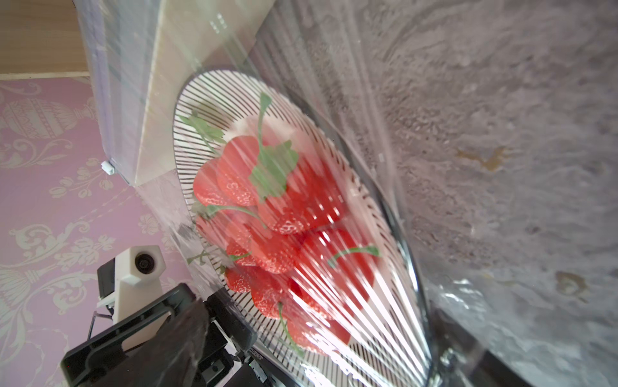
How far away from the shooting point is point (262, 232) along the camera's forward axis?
0.116 meters

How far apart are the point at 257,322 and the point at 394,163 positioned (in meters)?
0.200

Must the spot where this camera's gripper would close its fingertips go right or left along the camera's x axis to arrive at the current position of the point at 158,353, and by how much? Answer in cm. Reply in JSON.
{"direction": "left", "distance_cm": 4.6}

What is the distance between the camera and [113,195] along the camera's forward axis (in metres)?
0.521

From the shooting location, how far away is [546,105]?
0.062 m

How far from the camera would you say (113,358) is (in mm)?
136

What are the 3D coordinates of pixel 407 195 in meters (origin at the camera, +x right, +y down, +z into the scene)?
(0.045, 0.002, 0.099)

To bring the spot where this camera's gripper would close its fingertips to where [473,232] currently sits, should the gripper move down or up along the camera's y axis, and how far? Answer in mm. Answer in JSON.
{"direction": "up", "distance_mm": 35}

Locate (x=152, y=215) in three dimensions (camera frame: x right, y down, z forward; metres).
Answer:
(-0.411, 0.063, 0.567)

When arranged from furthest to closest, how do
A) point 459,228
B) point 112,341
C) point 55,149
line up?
1. point 55,149
2. point 112,341
3. point 459,228

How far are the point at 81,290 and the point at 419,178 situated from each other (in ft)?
2.273

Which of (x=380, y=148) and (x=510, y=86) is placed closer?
(x=510, y=86)

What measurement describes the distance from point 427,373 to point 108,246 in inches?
26.37

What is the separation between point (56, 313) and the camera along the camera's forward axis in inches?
17.44

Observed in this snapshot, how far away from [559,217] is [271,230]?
0.108m

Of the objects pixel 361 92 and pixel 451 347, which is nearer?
pixel 451 347

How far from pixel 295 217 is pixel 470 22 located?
9.1 cm

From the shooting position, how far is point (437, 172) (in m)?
0.087

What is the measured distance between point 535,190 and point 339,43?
88mm

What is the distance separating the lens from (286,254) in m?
0.111

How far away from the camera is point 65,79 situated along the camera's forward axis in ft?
1.611

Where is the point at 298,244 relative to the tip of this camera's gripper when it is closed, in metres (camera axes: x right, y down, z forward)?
(-0.006, -0.025, 0.013)

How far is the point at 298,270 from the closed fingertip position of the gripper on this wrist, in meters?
0.021

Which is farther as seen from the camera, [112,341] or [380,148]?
[112,341]

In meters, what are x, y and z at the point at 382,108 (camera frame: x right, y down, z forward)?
(0.031, -0.032, 0.092)

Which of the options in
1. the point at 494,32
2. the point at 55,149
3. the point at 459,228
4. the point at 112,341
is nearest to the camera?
the point at 494,32

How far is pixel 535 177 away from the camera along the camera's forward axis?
0.069 metres
